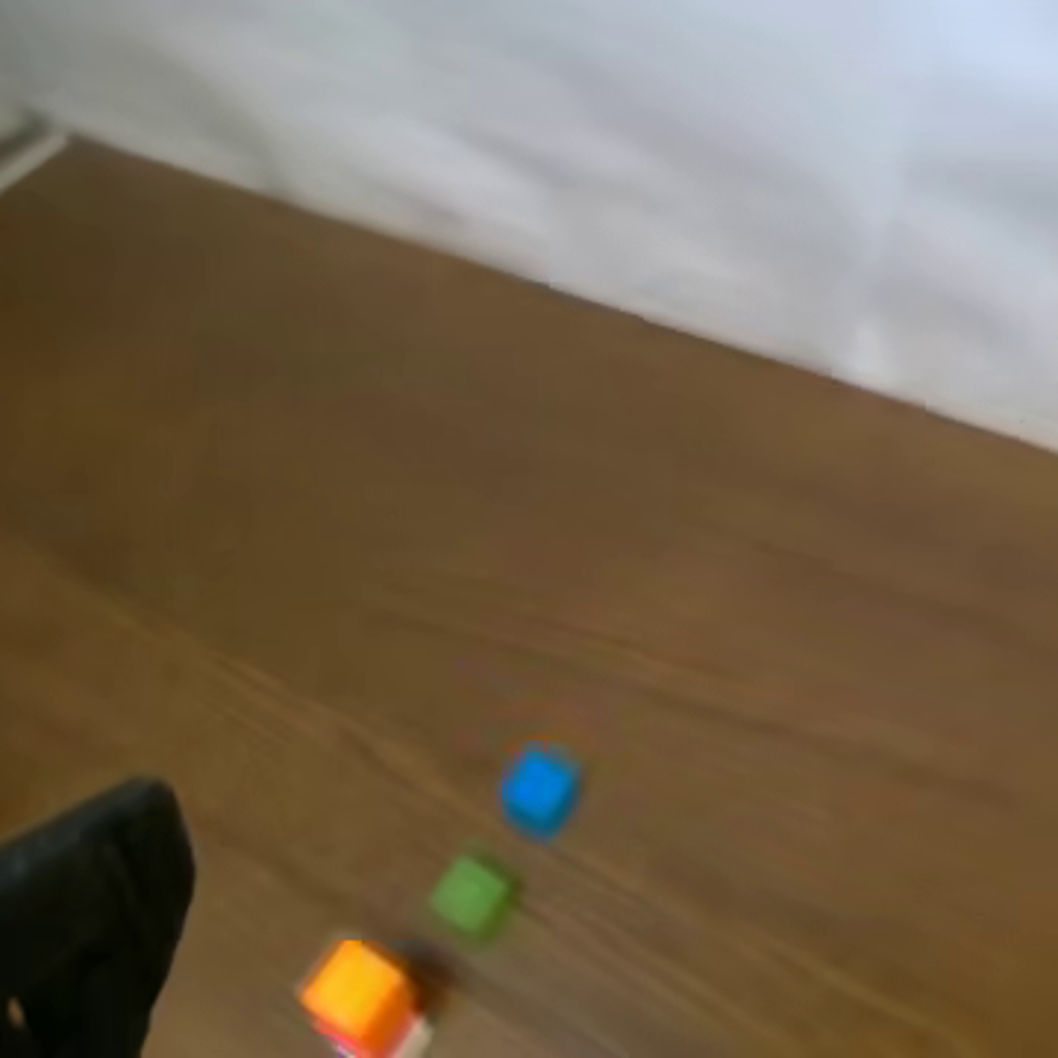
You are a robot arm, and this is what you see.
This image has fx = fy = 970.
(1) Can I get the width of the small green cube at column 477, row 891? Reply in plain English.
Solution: I'd say 3 cm.
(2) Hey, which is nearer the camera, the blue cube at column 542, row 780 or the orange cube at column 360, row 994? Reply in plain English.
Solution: the orange cube
